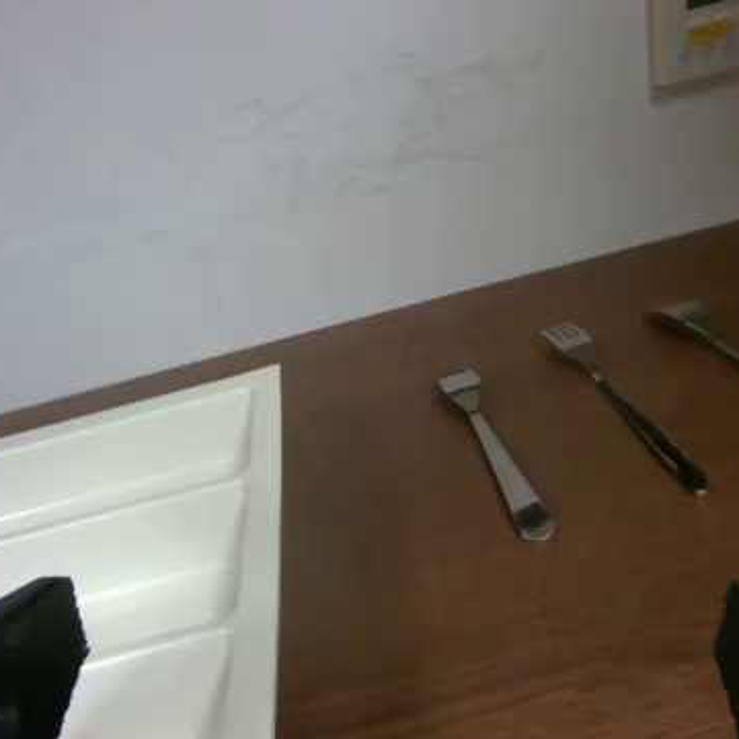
gripper tip distance to the fork at (x=565, y=335) ... 433 millimeters
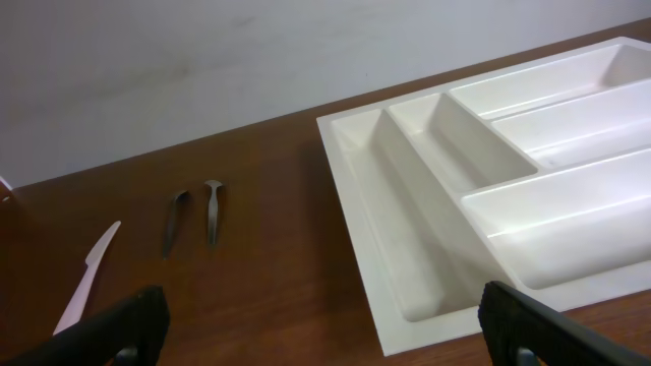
gripper tip distance to the thin metal utensil at (x=214, y=183) ... 413 millimeters
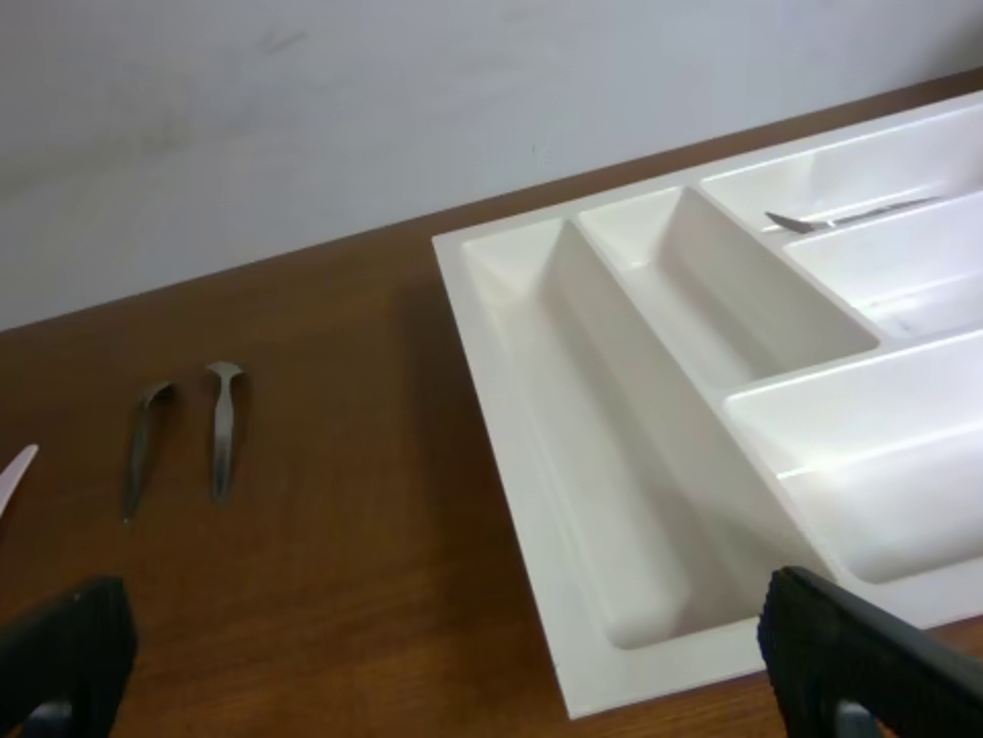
gripper tip distance to the thin metal utensil at (x=160, y=390) ... 429 millimeters
